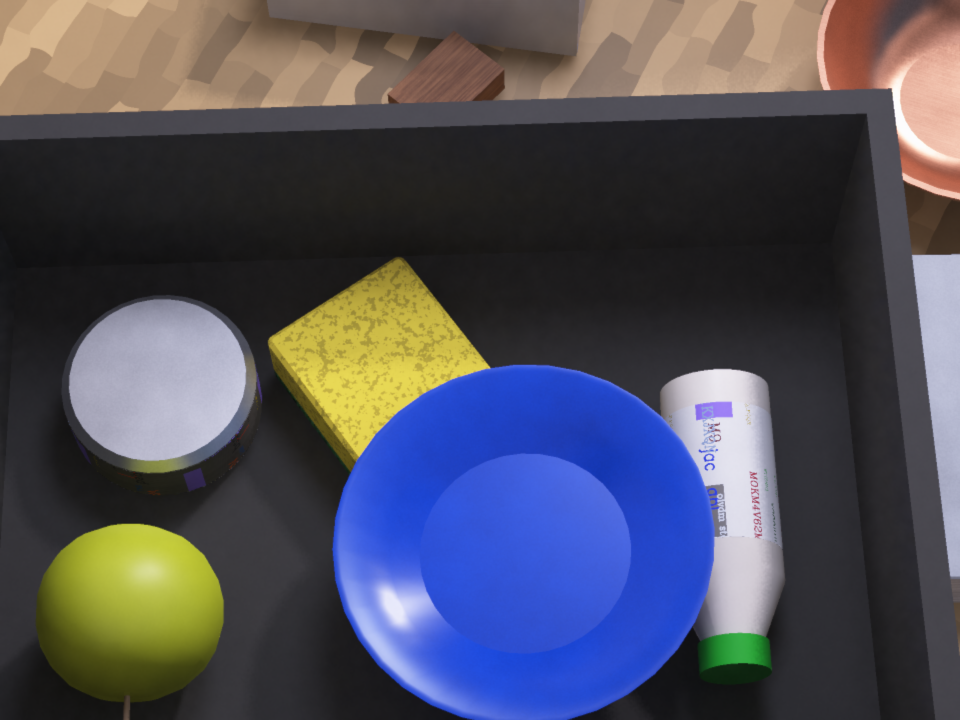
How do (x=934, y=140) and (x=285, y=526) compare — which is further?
(x=934, y=140)

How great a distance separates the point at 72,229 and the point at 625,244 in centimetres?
25.1

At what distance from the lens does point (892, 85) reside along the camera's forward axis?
1.113m

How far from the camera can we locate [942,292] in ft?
3.399

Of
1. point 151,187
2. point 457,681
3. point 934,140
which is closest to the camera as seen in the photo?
point 457,681

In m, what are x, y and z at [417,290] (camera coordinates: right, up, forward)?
(-0.028, 0.031, 1.033)

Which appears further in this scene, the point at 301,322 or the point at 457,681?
the point at 301,322

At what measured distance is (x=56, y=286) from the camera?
1075mm

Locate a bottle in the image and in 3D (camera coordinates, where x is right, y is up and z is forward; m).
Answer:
(741, 515), at (0.109, -0.065, 0.975)

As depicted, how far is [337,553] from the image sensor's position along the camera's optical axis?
0.964m

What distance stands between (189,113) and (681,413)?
9.61 inches

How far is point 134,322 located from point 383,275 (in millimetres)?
111

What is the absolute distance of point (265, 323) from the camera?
1066mm

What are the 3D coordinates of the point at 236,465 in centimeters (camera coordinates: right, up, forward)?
(-10.8, -4.7, 103.7)

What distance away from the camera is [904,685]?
92.8cm

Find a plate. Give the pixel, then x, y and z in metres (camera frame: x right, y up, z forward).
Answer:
[523, 544], at (0.018, -0.077, 0.976)

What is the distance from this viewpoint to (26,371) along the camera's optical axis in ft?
3.470

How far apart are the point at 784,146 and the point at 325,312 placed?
8.36 inches

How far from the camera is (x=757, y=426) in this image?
39.25 inches
